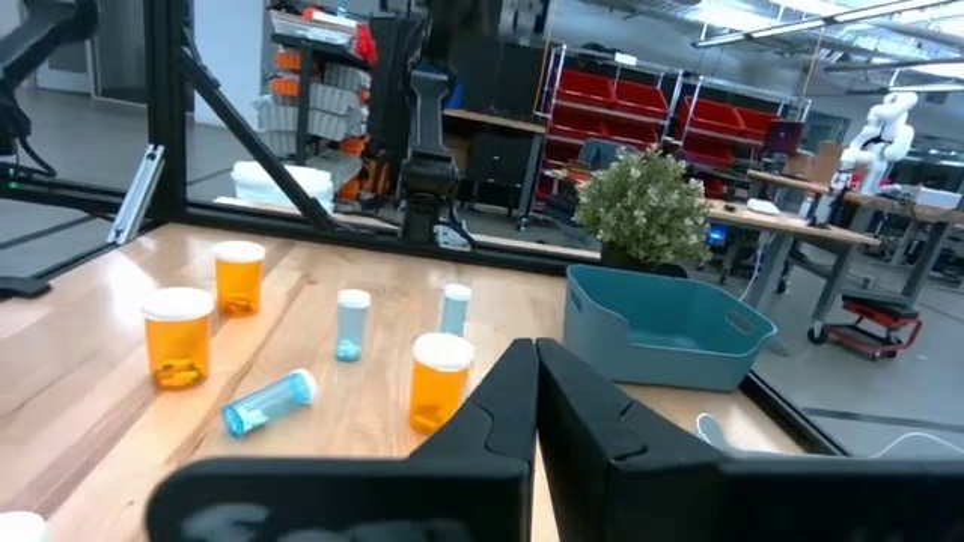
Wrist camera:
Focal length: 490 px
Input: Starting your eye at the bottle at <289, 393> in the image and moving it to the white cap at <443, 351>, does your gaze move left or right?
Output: right
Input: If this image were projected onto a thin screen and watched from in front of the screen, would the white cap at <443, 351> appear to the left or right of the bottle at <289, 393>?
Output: right
